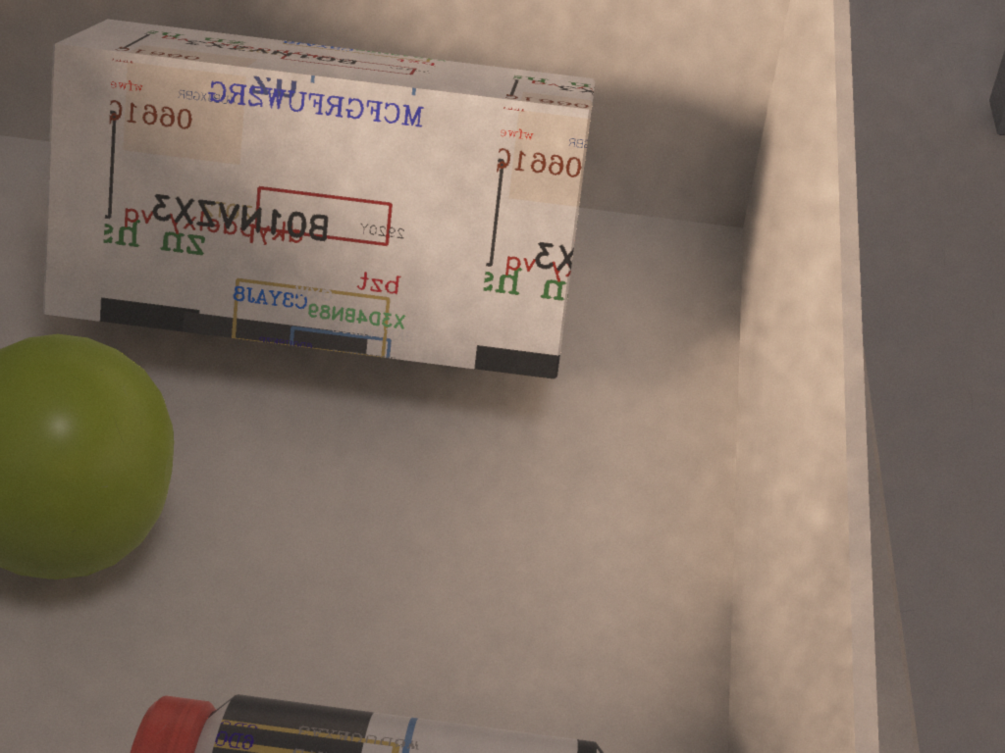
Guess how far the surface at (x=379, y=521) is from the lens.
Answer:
59.2 cm
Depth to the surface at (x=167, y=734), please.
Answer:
45.4 cm
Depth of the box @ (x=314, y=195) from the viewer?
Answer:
59.1 cm
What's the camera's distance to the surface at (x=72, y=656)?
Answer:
54.7 cm
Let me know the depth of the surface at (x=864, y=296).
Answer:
161.2 cm
